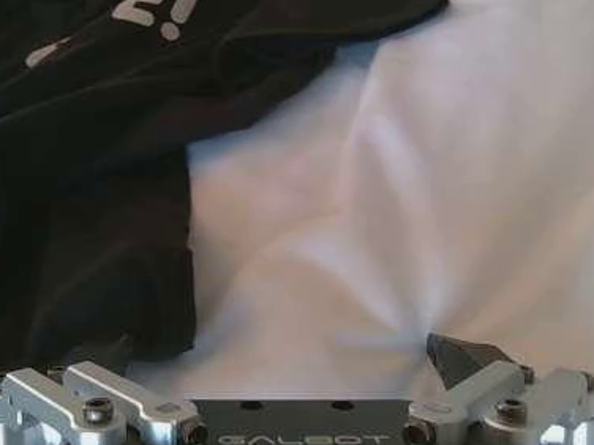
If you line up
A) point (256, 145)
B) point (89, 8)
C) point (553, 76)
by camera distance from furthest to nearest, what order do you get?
point (89, 8) > point (256, 145) > point (553, 76)

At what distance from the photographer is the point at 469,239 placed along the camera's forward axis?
22.3cm

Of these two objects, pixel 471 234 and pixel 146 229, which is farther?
pixel 146 229

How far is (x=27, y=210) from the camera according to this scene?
0.306m

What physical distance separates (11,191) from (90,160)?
0.043 metres

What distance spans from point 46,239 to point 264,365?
0.149 m

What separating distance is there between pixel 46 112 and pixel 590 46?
260 millimetres

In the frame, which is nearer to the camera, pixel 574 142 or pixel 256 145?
pixel 574 142

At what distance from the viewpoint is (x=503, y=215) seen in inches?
8.91

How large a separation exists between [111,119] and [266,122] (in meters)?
0.083

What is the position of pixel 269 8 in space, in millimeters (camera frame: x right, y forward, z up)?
(-18, 391, 137)

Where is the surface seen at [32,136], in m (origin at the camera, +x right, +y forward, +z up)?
(-0.134, 0.302, 0.044)

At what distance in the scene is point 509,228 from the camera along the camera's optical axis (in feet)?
0.727

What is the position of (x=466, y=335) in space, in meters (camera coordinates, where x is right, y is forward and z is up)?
(0.052, 0.195, -0.035)

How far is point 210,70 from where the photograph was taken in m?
0.354

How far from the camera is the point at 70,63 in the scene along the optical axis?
40.1cm

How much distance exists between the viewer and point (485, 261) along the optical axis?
21.4cm

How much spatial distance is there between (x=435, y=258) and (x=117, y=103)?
195 mm

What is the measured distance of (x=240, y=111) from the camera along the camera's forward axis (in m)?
0.325

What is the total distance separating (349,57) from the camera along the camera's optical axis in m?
0.349

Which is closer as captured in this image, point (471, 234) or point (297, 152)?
point (471, 234)

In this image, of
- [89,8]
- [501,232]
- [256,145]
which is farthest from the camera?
[89,8]

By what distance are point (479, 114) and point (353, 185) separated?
0.208 feet
